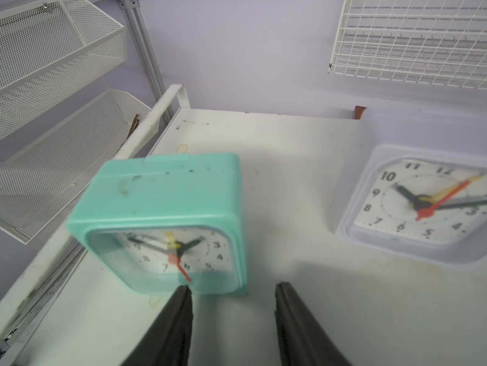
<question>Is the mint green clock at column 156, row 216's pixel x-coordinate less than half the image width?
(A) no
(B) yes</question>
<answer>B</answer>
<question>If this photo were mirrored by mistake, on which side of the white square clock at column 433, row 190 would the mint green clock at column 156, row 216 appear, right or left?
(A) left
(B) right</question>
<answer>B</answer>
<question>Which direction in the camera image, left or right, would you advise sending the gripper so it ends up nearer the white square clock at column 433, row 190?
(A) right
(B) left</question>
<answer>A</answer>
